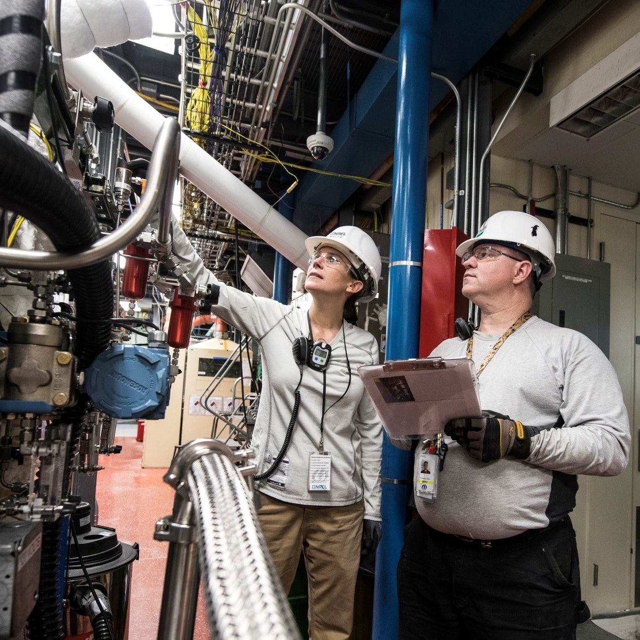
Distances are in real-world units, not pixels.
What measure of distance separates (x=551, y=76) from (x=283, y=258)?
2.87 meters

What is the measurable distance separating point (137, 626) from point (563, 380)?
7.12ft

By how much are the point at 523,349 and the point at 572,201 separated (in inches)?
78.1

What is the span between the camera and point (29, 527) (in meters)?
0.69

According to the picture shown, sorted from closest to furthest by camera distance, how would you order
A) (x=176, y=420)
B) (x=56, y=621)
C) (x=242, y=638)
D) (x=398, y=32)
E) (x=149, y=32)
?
(x=242, y=638) → (x=56, y=621) → (x=149, y=32) → (x=398, y=32) → (x=176, y=420)

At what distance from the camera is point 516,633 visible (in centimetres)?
112

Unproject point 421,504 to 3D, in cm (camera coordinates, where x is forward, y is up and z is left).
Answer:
(131, -53, -29)

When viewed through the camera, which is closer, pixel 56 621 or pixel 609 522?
pixel 56 621

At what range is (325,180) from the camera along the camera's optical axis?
3.45 metres

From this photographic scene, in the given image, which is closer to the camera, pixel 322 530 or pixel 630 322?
pixel 322 530

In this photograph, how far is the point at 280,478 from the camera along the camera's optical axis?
150 cm

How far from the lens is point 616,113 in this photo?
2064mm

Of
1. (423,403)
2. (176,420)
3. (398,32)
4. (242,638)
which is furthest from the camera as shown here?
(176,420)

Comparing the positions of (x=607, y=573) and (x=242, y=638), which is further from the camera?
(x=607, y=573)

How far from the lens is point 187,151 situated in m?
2.61

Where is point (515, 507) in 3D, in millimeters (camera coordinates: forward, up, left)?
(1145, -466, -487)

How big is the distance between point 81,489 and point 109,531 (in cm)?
55

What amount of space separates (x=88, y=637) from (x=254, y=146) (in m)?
2.71

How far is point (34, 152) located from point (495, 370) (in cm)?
118

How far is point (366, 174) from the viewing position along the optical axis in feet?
10.9

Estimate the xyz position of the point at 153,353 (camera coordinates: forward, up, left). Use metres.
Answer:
(0.93, -0.07, 0.34)

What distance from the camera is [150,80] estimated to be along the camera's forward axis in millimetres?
3318

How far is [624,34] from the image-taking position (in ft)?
6.58
